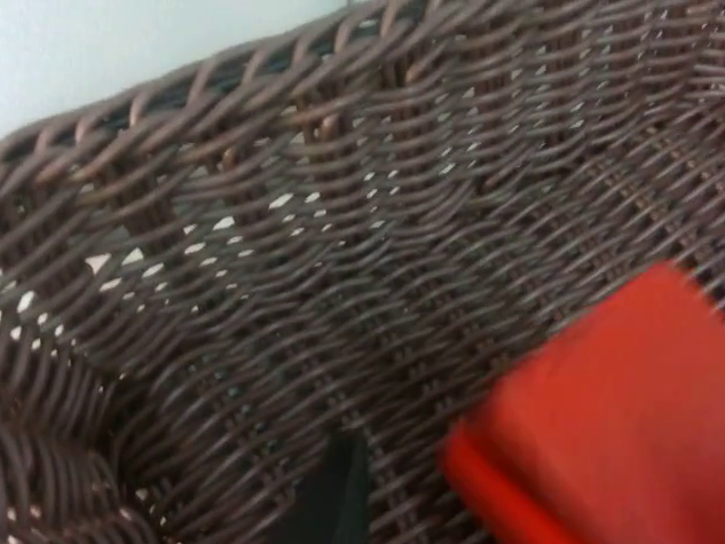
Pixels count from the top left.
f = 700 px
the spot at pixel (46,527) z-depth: 12.6 centimetres
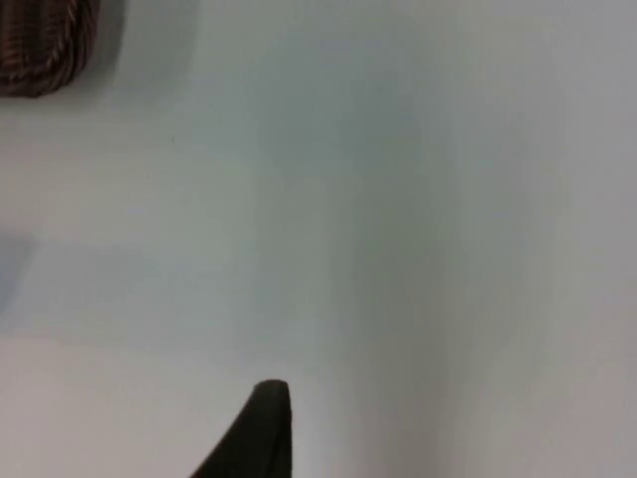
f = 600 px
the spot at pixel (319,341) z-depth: 36.5 centimetres
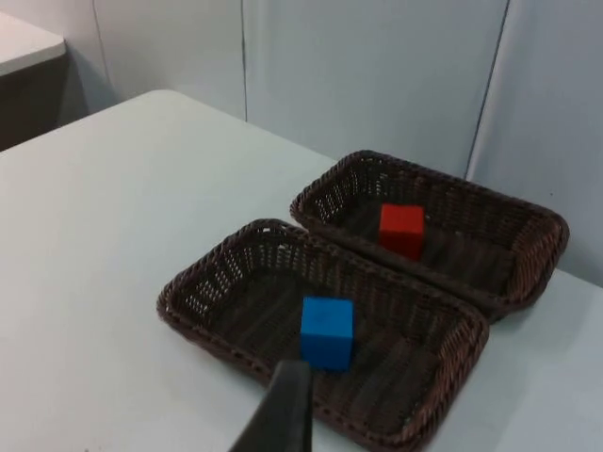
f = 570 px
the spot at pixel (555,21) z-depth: 60.3 centimetres
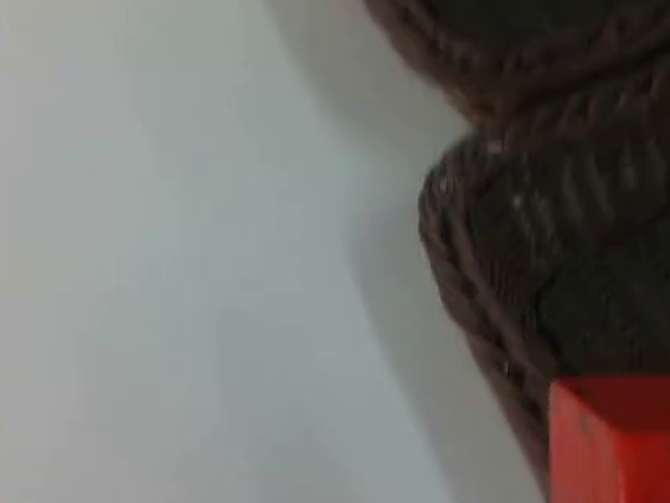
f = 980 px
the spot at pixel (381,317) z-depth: 37.8 centimetres
